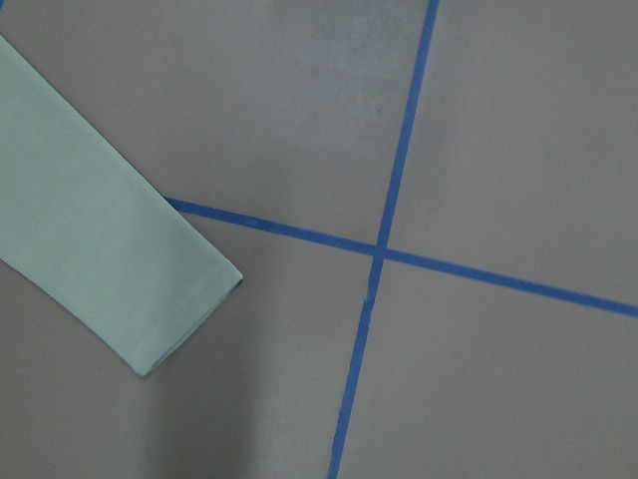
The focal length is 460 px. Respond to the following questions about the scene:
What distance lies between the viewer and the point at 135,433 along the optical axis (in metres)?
0.401

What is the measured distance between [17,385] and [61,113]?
24.6cm

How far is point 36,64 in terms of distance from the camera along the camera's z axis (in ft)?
1.406

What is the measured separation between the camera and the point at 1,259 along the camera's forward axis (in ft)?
1.347

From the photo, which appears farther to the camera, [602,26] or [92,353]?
[602,26]

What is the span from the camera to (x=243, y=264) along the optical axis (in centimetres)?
41.8

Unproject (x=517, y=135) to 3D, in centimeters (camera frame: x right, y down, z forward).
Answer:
(18.8, -9.8, 43.9)

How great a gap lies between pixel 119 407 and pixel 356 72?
37.3 centimetres

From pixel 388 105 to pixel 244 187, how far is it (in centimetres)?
15.6

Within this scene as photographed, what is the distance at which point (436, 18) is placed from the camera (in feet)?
1.465

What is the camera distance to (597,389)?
0.419 meters

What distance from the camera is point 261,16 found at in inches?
17.34

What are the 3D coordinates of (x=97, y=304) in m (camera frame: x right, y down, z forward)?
(-0.198, 0.059, 0.409)

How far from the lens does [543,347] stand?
0.421m

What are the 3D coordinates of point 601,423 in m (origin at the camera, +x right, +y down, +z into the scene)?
(0.255, 0.168, 0.417)

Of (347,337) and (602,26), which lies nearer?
(347,337)

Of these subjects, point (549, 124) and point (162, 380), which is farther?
point (549, 124)

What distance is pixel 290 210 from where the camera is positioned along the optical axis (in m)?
0.424

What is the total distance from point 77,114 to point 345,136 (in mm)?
249

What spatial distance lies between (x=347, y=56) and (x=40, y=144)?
0.296m

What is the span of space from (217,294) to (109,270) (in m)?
0.099
